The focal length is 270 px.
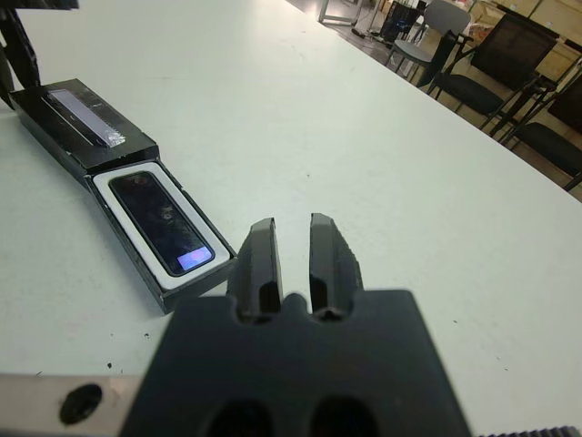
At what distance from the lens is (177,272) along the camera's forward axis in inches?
6.16

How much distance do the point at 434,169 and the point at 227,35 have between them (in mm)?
420

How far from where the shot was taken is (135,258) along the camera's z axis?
161 millimetres

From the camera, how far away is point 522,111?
219.0 cm

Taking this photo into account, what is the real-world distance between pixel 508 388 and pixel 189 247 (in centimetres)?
24.4

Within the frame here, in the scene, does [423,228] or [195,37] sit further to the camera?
[195,37]

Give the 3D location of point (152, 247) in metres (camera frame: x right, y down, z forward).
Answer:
(-0.089, 0.008, 0.161)

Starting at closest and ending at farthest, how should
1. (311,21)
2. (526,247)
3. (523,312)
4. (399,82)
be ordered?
(523,312), (526,247), (399,82), (311,21)

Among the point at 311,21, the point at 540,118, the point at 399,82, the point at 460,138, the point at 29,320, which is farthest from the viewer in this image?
the point at 540,118

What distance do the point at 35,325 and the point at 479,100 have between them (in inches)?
106.45

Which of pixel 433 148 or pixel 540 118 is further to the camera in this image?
pixel 540 118

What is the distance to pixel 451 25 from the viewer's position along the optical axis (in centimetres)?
242.5

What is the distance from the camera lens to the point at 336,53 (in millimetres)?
574

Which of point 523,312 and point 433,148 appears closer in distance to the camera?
point 523,312

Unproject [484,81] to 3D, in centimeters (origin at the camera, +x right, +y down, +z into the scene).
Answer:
(161.1, -133.2, 233.7)

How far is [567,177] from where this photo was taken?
1.932 meters

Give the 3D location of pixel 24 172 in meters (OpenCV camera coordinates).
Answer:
(-0.206, -0.046, 0.196)

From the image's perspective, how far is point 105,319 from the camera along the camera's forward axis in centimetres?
15.1

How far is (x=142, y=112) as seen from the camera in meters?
0.278

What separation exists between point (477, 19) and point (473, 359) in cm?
339.2

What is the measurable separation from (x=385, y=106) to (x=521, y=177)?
0.816 feet

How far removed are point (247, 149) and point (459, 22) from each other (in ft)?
10.360

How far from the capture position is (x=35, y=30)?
32.9 cm
